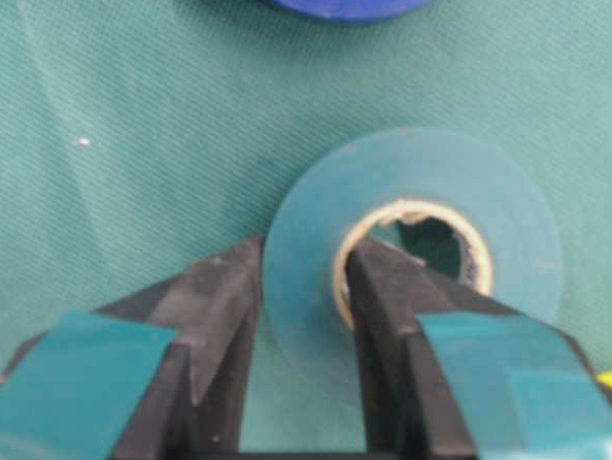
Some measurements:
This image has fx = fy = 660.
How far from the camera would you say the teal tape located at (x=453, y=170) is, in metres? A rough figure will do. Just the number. 0.15
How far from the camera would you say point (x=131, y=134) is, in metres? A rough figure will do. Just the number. 0.17
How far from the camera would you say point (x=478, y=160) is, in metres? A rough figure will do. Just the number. 0.15
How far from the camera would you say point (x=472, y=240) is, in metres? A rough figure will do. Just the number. 0.15
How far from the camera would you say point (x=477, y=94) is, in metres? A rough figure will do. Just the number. 0.17
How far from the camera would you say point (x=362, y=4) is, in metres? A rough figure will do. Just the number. 0.15
